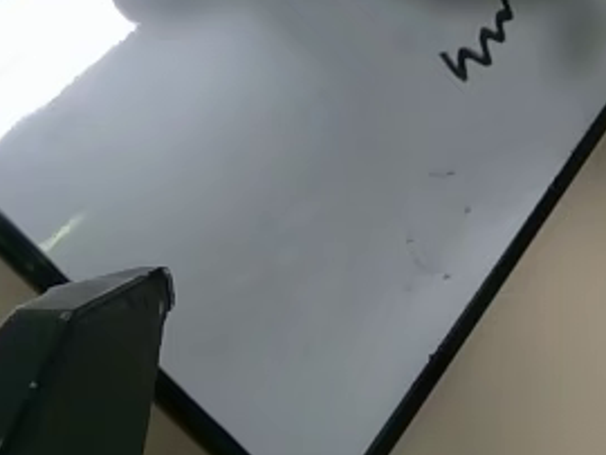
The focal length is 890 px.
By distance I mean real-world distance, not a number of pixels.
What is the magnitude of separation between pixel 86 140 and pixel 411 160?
5.9 centimetres

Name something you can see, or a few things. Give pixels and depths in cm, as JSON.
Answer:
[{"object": "small black squiggle", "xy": [485, 34], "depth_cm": 17.4}]

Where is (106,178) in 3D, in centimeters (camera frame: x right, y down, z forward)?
(-2.9, -0.7, 13.4)

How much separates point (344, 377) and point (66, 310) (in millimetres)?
75

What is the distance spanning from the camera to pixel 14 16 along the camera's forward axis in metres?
0.131

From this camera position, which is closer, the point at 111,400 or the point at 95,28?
the point at 111,400

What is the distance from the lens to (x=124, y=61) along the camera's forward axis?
5.41 inches

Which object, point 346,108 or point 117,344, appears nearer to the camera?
point 117,344

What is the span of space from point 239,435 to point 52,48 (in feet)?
0.210

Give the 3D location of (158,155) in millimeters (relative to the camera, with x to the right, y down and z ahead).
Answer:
(-22, -11, 138)

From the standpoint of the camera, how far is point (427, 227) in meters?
0.161

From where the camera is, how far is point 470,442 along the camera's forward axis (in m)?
0.169

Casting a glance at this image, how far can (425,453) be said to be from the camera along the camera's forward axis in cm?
16.8

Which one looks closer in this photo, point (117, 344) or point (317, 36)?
point (117, 344)

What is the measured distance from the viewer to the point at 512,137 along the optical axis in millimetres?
175

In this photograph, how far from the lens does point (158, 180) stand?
0.137 metres

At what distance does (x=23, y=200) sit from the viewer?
0.419 feet

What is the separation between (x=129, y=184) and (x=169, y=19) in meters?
0.028
